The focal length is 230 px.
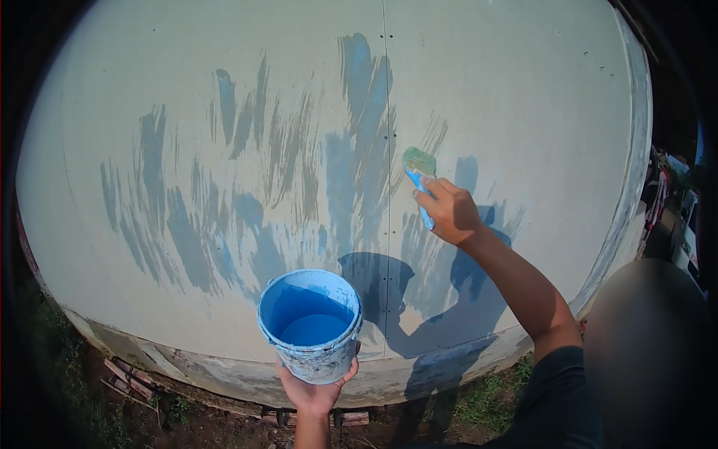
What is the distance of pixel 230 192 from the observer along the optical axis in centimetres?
44.0

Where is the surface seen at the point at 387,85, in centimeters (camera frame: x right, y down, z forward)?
(4.6, -27.8, 37.2)

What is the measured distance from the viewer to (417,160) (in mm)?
438

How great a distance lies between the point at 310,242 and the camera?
0.522 metres

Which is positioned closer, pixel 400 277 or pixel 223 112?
pixel 223 112

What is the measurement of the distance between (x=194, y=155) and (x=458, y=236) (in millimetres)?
554

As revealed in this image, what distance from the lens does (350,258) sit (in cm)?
55.6

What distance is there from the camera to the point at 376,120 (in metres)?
0.406

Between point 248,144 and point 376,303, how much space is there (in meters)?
0.529

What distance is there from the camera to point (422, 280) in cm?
61.9

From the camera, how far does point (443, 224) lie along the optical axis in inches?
13.11

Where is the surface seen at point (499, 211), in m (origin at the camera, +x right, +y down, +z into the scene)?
(0.359, -0.053, 0.533)

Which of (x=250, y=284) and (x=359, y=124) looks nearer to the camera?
(x=359, y=124)

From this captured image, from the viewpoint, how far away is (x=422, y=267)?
1.951 ft

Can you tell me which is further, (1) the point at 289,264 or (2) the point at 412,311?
(2) the point at 412,311

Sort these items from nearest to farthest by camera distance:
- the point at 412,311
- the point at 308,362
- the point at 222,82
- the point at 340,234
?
1. the point at 308,362
2. the point at 222,82
3. the point at 340,234
4. the point at 412,311

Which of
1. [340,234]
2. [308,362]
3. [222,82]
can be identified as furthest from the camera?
[340,234]

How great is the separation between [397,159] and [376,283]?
0.327 meters

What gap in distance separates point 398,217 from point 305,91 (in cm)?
33.0

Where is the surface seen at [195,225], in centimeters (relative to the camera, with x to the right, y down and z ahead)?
(-42.2, -1.7, 46.5)

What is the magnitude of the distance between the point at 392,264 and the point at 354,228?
147 millimetres

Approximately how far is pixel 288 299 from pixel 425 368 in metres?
0.849

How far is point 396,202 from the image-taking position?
1.619 ft
